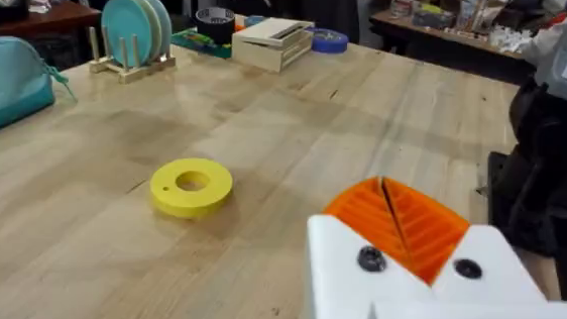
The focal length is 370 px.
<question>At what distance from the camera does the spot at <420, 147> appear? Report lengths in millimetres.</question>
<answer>The spot at <420, 147> appears at a camera distance of 559 mm.</answer>
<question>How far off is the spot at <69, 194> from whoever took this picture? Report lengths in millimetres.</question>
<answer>The distance between the lens and the spot at <69, 194> is 399 mm.</answer>
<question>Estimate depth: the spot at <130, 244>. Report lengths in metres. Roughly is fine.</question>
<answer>In camera coordinates, the spot at <130, 244> has a depth of 0.35 m.</answer>
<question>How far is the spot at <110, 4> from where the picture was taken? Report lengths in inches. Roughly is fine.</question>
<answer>In camera coordinates, the spot at <110, 4> has a depth of 25 in.</answer>
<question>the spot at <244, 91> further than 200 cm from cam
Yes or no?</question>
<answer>No</answer>
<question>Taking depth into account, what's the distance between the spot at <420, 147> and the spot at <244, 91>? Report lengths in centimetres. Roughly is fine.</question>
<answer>The spot at <244, 91> lies at a distance from the spot at <420, 147> of about 31 cm.</answer>
